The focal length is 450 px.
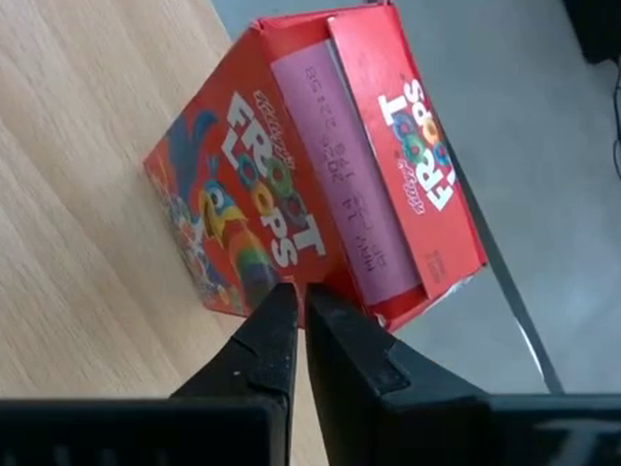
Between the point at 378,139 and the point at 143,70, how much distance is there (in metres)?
0.14

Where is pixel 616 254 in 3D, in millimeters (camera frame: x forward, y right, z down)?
(2109, 1342, 96)

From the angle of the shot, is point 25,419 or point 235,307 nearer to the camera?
point 25,419

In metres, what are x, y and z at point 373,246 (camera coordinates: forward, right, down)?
(0.097, 0.013, 0.003)

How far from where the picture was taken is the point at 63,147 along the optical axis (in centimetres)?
17.7

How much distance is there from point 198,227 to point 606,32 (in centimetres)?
244.3

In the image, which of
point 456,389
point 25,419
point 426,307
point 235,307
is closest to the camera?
point 25,419

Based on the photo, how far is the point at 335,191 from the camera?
0.10 meters

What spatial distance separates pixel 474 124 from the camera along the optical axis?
1756 mm

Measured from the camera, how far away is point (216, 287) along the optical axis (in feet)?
0.57

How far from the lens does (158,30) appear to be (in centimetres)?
20.0

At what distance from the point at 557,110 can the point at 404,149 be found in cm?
221.8

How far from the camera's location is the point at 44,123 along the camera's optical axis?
17.4cm

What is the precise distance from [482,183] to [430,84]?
0.42 meters

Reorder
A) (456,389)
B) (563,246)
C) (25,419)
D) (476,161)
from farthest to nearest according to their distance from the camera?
(563,246), (476,161), (456,389), (25,419)

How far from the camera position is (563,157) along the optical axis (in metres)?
2.00

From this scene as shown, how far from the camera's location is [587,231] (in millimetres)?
2029

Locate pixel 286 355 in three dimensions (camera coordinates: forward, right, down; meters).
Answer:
(0.071, -0.004, 0.019)

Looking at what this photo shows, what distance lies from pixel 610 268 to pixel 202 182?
2.36 metres

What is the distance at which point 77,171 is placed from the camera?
0.587ft

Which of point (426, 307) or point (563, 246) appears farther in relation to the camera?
point (563, 246)

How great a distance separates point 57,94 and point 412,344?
4.811ft

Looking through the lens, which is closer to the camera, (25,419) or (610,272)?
(25,419)
